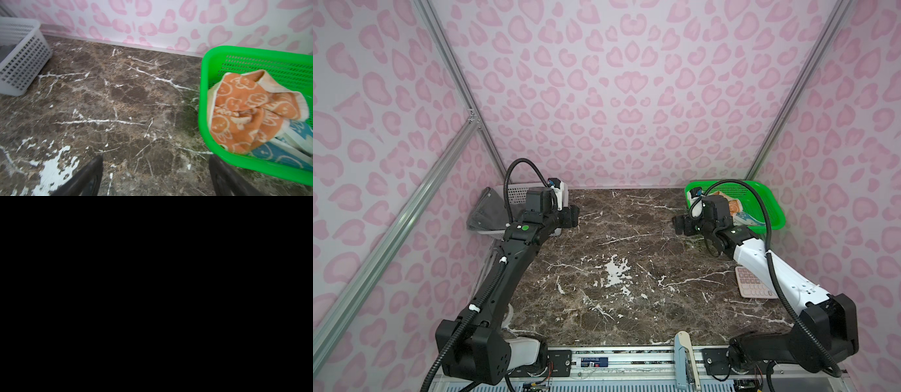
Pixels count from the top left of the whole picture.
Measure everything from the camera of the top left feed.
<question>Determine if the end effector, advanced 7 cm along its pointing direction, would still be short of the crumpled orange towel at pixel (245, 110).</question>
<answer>yes</answer>
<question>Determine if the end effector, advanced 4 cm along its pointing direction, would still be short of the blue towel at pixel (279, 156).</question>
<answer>yes</answer>
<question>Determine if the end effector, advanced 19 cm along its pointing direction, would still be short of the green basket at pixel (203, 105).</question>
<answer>no</answer>
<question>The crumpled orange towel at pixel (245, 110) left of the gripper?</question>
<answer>no</answer>
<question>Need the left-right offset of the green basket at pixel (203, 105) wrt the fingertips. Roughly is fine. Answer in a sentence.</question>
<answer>To line the gripper up with the green basket at pixel (203, 105), it needs to move 10 cm to the right.</answer>
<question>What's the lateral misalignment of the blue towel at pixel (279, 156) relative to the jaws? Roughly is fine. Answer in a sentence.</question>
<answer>The left/right gap between the gripper fingers and the blue towel at pixel (279, 156) measures 27 cm to the right.</answer>
